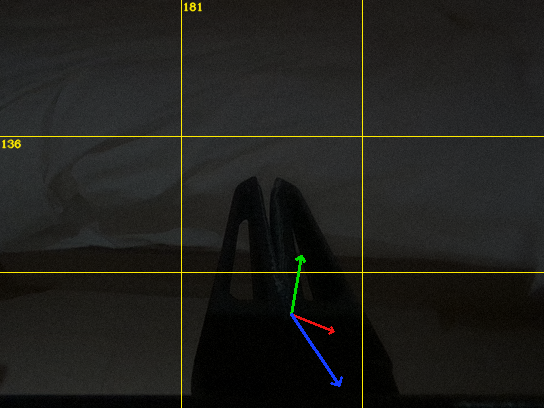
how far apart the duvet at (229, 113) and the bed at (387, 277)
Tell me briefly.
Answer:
~59.0 cm
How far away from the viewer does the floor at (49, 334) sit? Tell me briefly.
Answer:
88.9 cm.
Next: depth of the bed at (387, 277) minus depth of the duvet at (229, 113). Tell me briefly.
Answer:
35.4 cm more distance.
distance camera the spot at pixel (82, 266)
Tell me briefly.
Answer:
90.4 cm.
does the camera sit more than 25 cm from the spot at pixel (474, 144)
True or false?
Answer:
True.
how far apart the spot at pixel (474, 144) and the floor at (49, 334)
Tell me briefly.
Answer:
roughly 102.2 cm
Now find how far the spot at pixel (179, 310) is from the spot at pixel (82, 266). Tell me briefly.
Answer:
I get 27.8 cm.
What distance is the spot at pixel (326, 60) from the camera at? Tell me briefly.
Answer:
The depth is 66.0 cm.
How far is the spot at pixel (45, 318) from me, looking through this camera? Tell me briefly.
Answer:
Maybe 91.9 cm.
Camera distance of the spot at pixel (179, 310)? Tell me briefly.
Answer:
Somewhere near 97.2 cm.
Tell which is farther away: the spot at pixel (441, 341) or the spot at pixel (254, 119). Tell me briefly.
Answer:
The spot at pixel (441, 341) is deeper.
